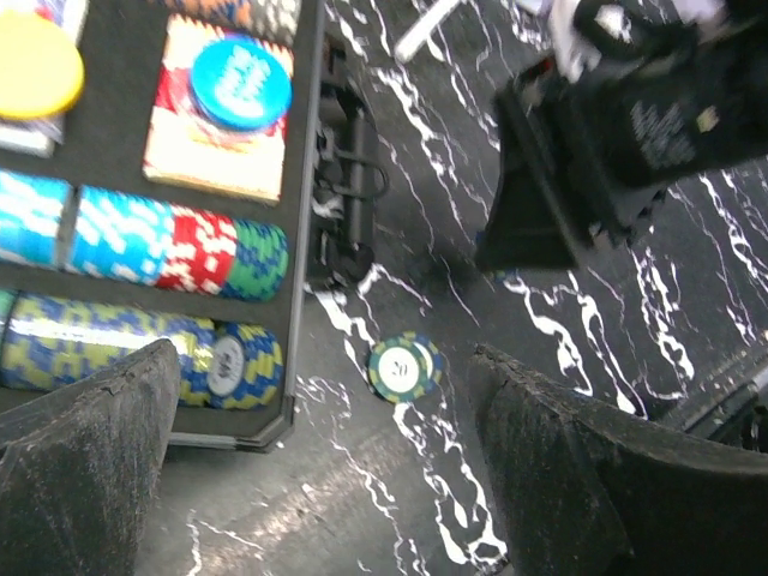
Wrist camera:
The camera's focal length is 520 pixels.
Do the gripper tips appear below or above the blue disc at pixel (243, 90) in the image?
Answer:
In the image, the gripper tips are below the blue disc at pixel (243, 90).
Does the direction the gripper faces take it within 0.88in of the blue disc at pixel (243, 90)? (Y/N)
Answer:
N.
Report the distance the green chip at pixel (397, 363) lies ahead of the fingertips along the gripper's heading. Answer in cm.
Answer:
About 9.0cm, forward only.
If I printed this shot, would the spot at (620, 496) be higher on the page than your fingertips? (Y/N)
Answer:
N.
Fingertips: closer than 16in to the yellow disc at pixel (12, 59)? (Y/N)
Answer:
Y.
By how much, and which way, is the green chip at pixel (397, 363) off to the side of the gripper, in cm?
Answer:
4.4cm to the right.
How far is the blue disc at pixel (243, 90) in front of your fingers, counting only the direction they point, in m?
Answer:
Roughly 0.154m ahead of the tips.
